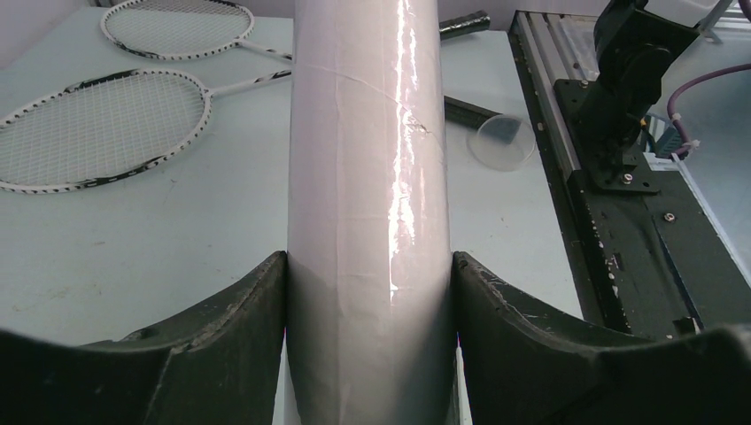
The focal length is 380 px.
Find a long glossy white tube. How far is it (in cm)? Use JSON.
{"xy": [371, 338], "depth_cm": 11.0}
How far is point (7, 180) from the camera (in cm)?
38.6
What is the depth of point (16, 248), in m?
0.340
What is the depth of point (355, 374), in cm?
10.9
